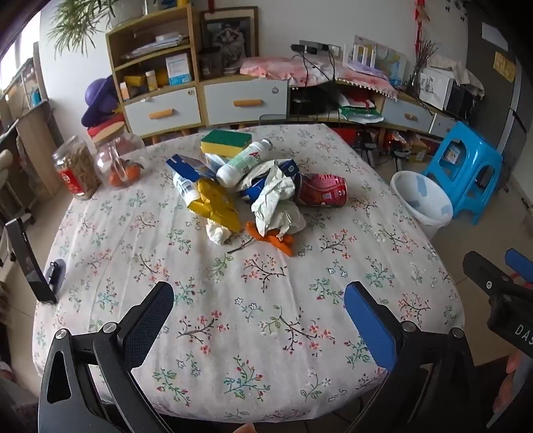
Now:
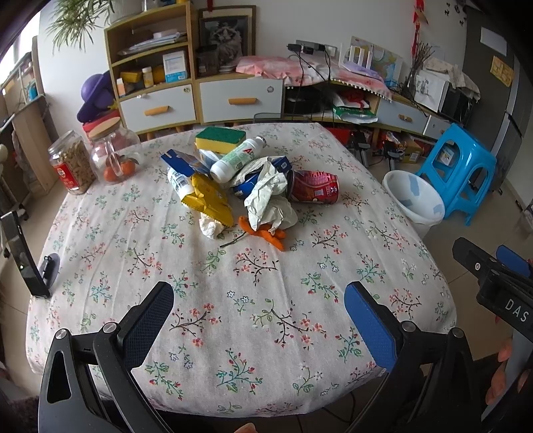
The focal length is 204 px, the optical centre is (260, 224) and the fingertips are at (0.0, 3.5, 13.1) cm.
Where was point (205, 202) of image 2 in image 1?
[211, 207]
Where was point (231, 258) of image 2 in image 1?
[238, 264]
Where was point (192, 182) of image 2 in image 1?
[198, 187]
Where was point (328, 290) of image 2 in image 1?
[337, 296]
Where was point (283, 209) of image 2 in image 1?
[291, 213]
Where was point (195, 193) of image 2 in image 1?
[201, 199]
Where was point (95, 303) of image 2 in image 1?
[102, 309]
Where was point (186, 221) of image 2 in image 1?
[192, 227]
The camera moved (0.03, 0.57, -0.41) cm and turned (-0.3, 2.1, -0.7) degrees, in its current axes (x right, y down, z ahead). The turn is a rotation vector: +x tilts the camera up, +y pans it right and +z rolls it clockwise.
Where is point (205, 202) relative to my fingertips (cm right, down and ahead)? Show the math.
In image 1: (211, 207)
Lens distortion: small
With the camera's turn undone = (211, 207) rotated by (0.3, -2.1, 0.7) degrees = (203, 205)
Parallax in y = 205 - 202 = 3 px, too small to triangulate
Estimated depth: about 25.5 cm
Right of the camera: about -7.1 cm
Down from the camera: about -2.8 cm
Offset = (right, down, depth) - fingertips = (-7.1, -2.8, 25.5) - (0.0, 3.5, 13.1) = (-7.1, -6.3, 12.4) cm
Between the fingers? no
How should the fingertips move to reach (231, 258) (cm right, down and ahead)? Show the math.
In image 1: (238, 264)
Lens distortion: small
With the camera's turn undone = (238, 264) rotated by (0.3, -2.1, 0.7) degrees = (230, 263)
Parallax in y = 263 - 258 = 5 px, too small to triangulate
Estimated depth: about 26.3 cm
Right of the camera = (x - centre x) * depth / focal length = (231 - 260) * 26.3 / 204 = -3.7 cm
Down from the camera = (y - centre y) * depth / focal length = (258 - 224) * 26.3 / 204 = 4.4 cm
Offset = (right, down, depth) - fingertips = (-3.7, 4.4, 26.3) - (0.0, 3.5, 13.1) = (-3.7, 0.9, 13.2) cm
Between the fingers? no
